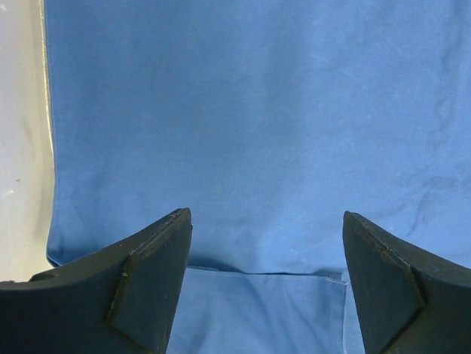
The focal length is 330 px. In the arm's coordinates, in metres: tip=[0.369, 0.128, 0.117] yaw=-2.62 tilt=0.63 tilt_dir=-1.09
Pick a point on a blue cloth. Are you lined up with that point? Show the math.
Blue cloth: at (272, 112)
Spot straight below the gripper: (264, 170)
Error right in the picture ≈ 0.006 m
Error up in the picture ≈ 0.043 m
Picture right, in the arm's axes = (cos(yaw), sin(yaw)) = (cos(-2.62), sin(-2.62)) = (-0.867, -0.498)
Picture up, in the arm's axes = (-sin(yaw), cos(yaw)) = (0.498, -0.867)
Move = error right × picture right + error up × picture up = 0.006 × (-0.867, -0.498) + 0.043 × (0.498, -0.867) = (0.016, -0.040) m
Goal = tip + move = (0.369, 0.128) + (0.016, -0.040) = (0.385, 0.088) m
Distance to move = √(0.016² + (-0.040)²) = 0.043 m
Lined up (within 0.02 m)? 0.043 ≥ 0.02, so no
